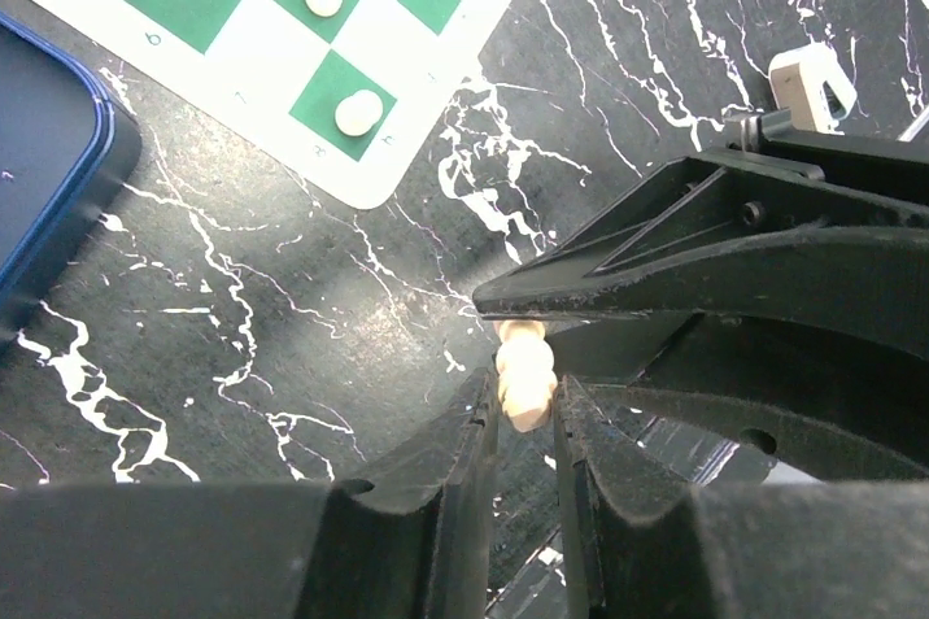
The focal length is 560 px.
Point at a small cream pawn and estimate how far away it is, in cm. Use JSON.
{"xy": [358, 116], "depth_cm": 25.9}
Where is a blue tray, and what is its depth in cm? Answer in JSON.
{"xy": [68, 142], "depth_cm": 21.6}
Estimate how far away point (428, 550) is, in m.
0.048
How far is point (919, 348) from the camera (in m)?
0.097
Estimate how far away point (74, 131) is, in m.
0.216
